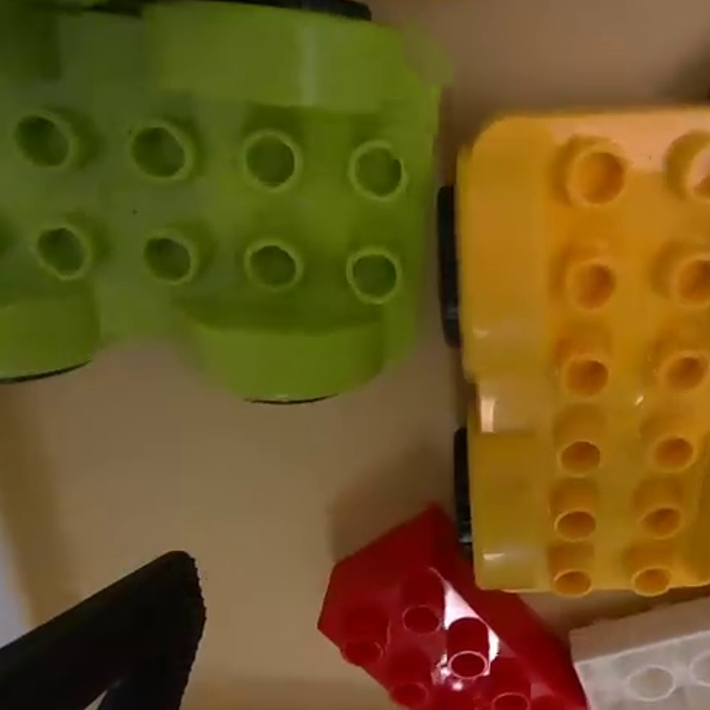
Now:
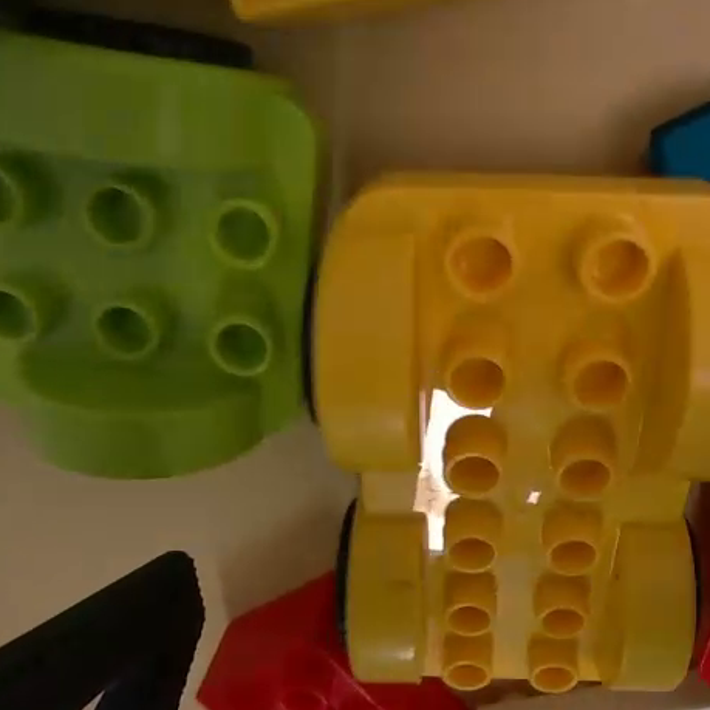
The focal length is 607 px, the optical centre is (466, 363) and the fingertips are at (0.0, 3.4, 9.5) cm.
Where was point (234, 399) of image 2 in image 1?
[362, 329]
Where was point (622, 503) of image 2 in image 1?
out of view
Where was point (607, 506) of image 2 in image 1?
[701, 404]
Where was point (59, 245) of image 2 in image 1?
[220, 191]
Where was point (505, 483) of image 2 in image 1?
[611, 385]
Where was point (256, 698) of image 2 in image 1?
[375, 622]
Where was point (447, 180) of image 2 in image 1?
[561, 108]
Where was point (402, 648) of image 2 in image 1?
[521, 552]
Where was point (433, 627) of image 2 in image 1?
[544, 535]
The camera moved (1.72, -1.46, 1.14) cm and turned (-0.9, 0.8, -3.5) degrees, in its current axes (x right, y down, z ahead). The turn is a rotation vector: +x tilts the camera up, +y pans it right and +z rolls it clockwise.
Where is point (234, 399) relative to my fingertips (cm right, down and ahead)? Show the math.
Match in image 1: (362, 329)
Lens distortion: small
With the camera's turn undone = (362, 329) rotated by (0.9, -0.8, 3.5) degrees = (356, 313)
Disparity in x = 356 - 234 = 122 px
Pixels from centre = 356 - 466 = -110 px
Depth = (focal length * move right - pixels from centre * move ahead) / disparity = (607 * 1.72 - (-110) * 1.14) / 122 = (1044.04 - (-125.4)) / 122 = 1169.44 / 122 = 9.6 cm
Right of the camera = (x - centre x) * depth / focal length = (234 - 466) * 9.6 / 607 = -3.7 cm
Down from the camera = (y - centre y) * depth / focal length = (399 - 363) * 9.6 / 607 = 0.6 cm
From the fingertips = (right, down, depth) - fingertips = (-3.7, 0.6, 9.6) - (0.0, 3.4, 9.5) = (-3.7, -2.8, 0.1) cm
Would closing now pinch that exact spot? no
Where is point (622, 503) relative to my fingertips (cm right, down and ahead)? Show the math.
Match in image 1: out of view, so can't triangulate
Depth by eye ≈ 9.7 cm
Right of the camera = (x - centre x) * depth / focal length = (622 - 466) * 9.7 / 607 = 2.5 cm
Down from the camera = (y - centre y) * depth / focal length = (503 - 363) * 9.7 / 607 = 2.2 cm
From the fingertips = (right, down, depth) - fingertips = (2.5, 2.2, 9.7) - (0.0, 3.4, 9.5) = (2.5, -1.2, 0.2) cm
Would closing now pinch that exact spot? maybe
